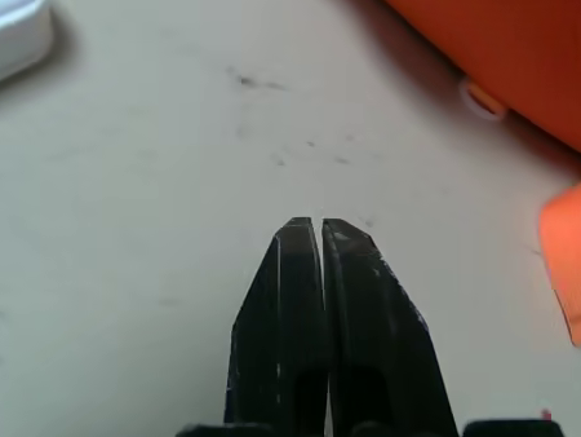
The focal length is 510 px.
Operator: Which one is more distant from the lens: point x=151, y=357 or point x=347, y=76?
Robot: point x=347, y=76
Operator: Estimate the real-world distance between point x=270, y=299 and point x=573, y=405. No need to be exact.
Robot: about 15 cm
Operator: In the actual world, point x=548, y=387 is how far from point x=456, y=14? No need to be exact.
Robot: about 15 cm
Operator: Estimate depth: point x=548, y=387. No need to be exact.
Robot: about 19 cm
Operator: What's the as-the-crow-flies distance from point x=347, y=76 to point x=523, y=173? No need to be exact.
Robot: about 9 cm
